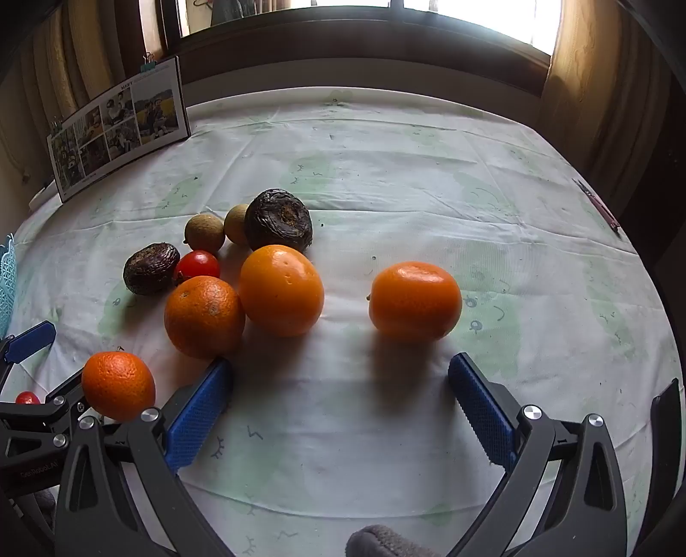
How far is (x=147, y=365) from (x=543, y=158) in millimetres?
483

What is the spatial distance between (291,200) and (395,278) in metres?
0.077

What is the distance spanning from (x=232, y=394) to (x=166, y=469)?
63 mm

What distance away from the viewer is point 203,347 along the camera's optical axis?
9.7 cm

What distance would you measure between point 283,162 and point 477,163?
19.7cm

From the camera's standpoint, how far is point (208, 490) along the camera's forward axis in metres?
0.077

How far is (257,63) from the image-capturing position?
1.608ft

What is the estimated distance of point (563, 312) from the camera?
123 mm

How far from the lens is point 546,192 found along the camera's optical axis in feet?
0.675

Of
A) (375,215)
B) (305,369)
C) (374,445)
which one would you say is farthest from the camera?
(375,215)

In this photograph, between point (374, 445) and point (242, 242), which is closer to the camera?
point (374, 445)

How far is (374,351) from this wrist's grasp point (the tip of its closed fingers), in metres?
0.019

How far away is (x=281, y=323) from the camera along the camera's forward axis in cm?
10.4

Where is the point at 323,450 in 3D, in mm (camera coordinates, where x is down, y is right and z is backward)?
(68, -7, -91)

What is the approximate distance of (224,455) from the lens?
0.088 meters

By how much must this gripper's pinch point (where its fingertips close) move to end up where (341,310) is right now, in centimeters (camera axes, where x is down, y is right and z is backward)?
(-2.3, -0.1, -0.2)

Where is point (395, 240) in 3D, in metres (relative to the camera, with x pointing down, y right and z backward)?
(-0.026, 0.034, -0.159)

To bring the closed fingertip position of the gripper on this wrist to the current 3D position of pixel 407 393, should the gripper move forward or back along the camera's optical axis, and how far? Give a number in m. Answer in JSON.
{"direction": "back", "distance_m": 0.024}

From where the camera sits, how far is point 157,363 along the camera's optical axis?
0.366 ft

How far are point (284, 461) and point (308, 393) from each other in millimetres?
33

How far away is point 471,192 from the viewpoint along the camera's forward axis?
19.4 centimetres

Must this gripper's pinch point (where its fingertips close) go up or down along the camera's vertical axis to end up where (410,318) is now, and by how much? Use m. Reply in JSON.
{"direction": "up", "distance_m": 0.022}

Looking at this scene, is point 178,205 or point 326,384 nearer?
point 326,384

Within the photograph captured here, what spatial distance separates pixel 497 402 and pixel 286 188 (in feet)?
0.639

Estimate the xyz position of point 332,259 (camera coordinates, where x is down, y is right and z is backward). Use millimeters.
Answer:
(-13, -5, -150)

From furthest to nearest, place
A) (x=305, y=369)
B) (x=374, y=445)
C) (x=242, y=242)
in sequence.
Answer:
(x=242, y=242), (x=305, y=369), (x=374, y=445)

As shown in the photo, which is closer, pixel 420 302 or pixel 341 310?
pixel 420 302
